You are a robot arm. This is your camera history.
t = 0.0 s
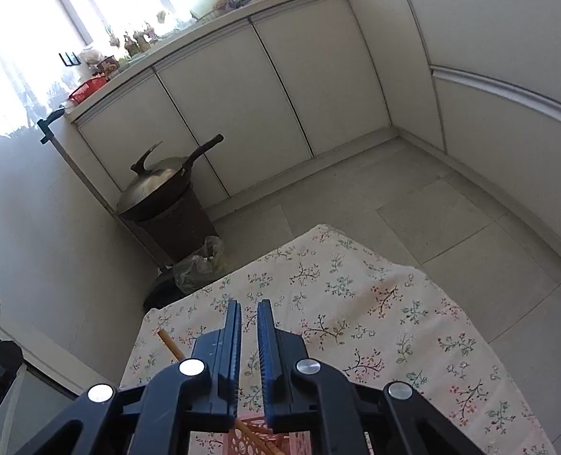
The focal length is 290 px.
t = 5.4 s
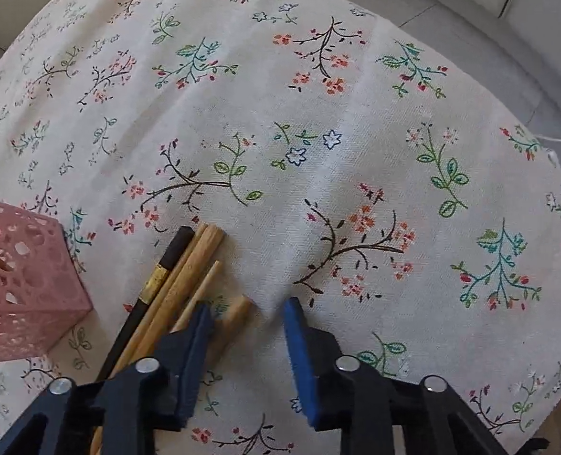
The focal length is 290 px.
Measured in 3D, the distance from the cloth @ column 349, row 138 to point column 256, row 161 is four centimetres.
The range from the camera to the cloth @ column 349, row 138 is thirteen centimetres.
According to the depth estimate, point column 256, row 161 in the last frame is thirteen centimetres from the camera.
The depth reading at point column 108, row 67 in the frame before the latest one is one hundred twenty-four centimetres.
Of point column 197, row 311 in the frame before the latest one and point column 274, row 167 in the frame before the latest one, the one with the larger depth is point column 274, row 167 in the frame before the latest one.
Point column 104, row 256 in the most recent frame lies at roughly fourteen centimetres from the camera.
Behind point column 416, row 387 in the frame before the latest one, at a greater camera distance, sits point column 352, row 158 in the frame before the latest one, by ninety-nine centimetres.
